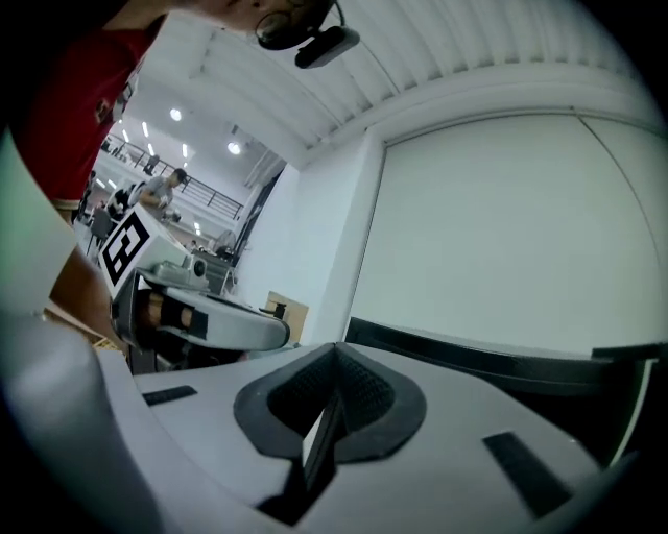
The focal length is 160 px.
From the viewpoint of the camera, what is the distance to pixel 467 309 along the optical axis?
54.4cm

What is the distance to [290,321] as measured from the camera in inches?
36.63

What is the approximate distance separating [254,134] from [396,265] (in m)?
2.24

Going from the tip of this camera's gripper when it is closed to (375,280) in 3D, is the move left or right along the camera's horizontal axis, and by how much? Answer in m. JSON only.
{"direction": "right", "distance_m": 0.242}

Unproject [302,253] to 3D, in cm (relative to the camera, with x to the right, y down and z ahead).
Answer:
(-25.2, -8.6, 115.8)

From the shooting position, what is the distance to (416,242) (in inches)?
32.48

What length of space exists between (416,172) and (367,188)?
0.39 m

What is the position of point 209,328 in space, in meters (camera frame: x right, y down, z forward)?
(-0.090, 0.045, 0.090)

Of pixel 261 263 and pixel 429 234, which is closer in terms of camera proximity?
pixel 429 234

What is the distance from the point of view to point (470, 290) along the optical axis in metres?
0.56

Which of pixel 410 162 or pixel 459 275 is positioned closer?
pixel 459 275

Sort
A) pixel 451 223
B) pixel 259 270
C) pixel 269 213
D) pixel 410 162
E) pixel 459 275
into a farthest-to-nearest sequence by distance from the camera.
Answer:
1. pixel 269 213
2. pixel 259 270
3. pixel 410 162
4. pixel 451 223
5. pixel 459 275

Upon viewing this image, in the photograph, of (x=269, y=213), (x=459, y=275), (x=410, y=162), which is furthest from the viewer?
(x=269, y=213)

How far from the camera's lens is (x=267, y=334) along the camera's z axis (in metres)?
0.11

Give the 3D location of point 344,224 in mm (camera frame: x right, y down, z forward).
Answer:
(56, -253, 955)

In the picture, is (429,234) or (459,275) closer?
(459,275)

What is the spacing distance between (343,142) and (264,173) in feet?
15.54

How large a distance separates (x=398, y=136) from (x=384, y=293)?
145.1 cm

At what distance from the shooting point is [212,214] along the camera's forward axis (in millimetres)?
5160

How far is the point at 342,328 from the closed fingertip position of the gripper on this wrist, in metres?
0.91

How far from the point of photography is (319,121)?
4.896 feet

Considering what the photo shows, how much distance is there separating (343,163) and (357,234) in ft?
2.63

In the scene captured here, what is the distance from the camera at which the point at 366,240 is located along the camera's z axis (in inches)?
43.17

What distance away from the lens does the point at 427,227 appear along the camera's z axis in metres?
0.81

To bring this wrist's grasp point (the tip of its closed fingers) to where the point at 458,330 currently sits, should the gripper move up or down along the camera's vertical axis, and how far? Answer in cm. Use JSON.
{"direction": "down", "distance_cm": 21.9}

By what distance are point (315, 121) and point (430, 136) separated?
52.12 inches

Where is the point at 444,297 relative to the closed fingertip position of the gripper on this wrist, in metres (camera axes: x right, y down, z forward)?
(0.501, 0.095, 0.523)
